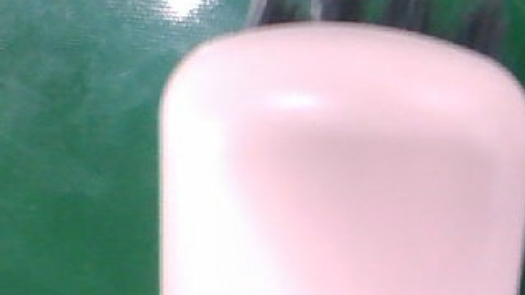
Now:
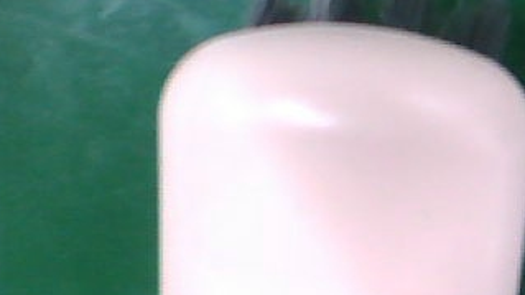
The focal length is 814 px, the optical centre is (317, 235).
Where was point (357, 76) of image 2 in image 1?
moved
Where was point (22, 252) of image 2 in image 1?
[16, 31]
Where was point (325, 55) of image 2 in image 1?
moved
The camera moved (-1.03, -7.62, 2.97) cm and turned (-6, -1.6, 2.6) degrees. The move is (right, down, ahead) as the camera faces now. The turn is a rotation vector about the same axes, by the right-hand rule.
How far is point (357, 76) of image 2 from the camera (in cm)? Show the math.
In image 1: it moved, so can't triangulate
Depth by eye ≈ 8.5 cm
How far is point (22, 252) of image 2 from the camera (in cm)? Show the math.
In image 1: (16, 31)
Lens distortion: small
Without the rotation = (16, 31) rotated by (6, 1.6, -2.6) degrees = (22, -46)
Shift in y = -46 - 252 = -298 px
Pixels from centre = -46 - 235 = -281 px
Depth = (focal length × move down - pixels from centre × move ahead) / shift = (814 × (-7.62) - (-281) × 2.97) / (-298) = (-6202.68 - (-834.57)) / (-298) = -5368.11 / (-298) = 18.0 cm
